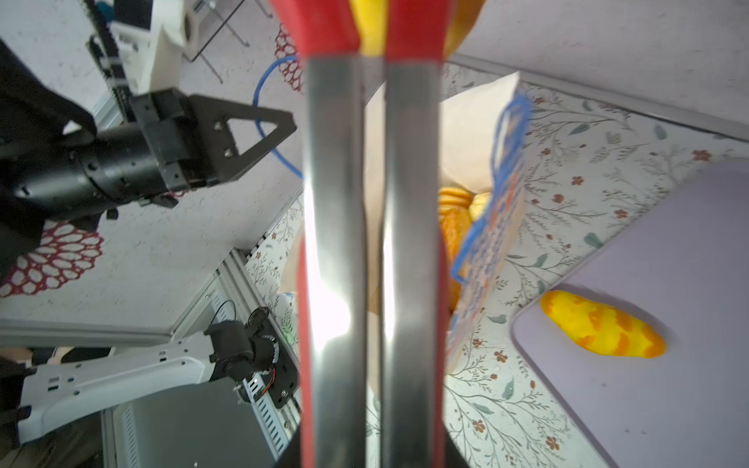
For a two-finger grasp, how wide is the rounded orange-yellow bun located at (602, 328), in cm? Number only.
5.8
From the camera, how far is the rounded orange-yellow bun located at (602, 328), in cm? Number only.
32.2
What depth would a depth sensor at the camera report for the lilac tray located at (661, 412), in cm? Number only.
30.5
